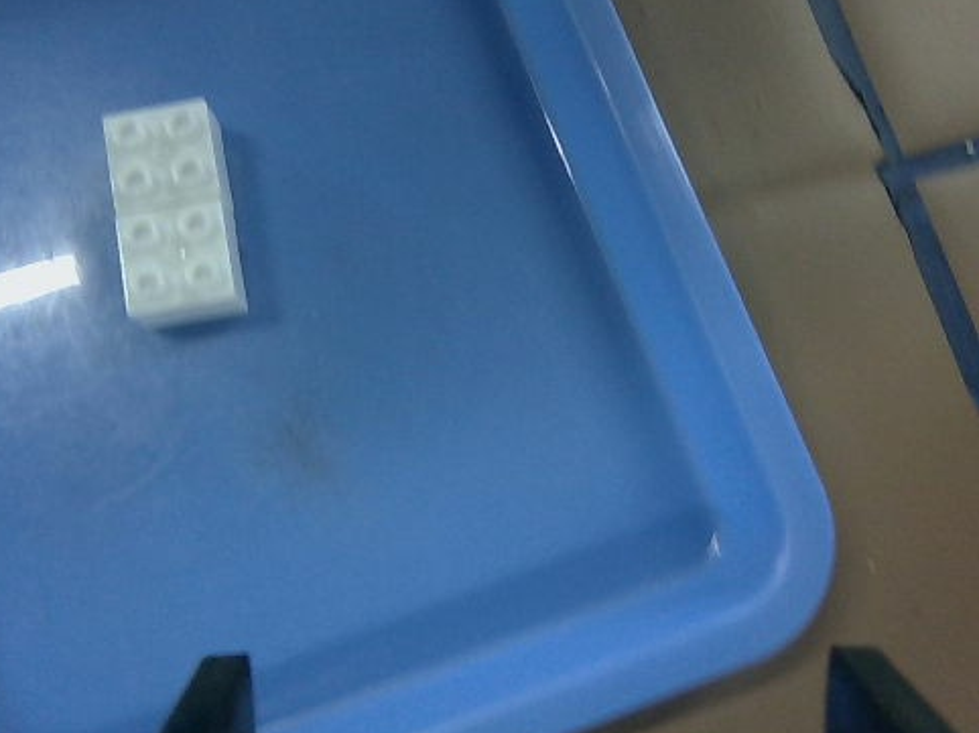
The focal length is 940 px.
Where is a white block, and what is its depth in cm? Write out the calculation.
Location: (179, 250)
Opposite edges: (158, 106), (188, 321)
Apparent span = sqrt((188 - 158)**2 + (321 - 106)**2) = 217 px
True span ~ 6.7 cm
Depth = focal length * true span / apparent span = 940 * 6.7 / 217 = 29.0 cm
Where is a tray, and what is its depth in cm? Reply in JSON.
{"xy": [486, 480], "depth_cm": 28.9}
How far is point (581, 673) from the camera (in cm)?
25.2
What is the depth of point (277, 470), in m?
0.288
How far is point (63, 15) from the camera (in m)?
0.318
